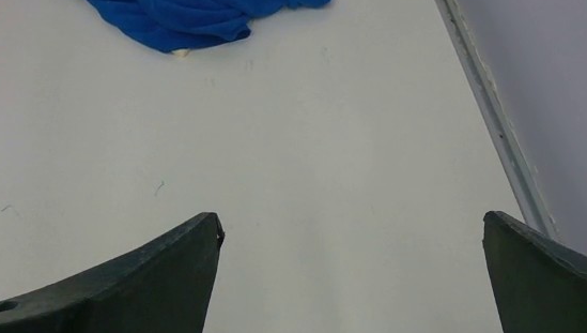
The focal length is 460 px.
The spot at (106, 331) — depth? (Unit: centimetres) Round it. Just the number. 9
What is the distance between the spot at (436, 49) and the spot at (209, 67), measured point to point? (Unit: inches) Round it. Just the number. 11
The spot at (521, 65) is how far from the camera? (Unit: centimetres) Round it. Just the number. 53
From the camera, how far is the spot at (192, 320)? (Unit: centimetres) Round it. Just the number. 13
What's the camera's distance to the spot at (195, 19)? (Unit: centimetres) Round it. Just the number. 55
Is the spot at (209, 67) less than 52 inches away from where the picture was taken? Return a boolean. true
